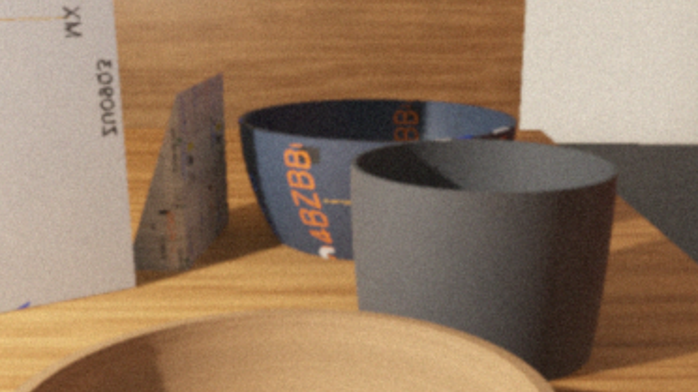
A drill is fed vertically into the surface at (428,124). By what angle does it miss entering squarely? 84°
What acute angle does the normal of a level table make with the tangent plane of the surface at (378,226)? 2°
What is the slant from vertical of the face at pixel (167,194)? 0°
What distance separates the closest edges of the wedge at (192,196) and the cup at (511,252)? 10.8 cm
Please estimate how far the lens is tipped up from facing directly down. 77°
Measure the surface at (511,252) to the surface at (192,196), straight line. 20.5 cm
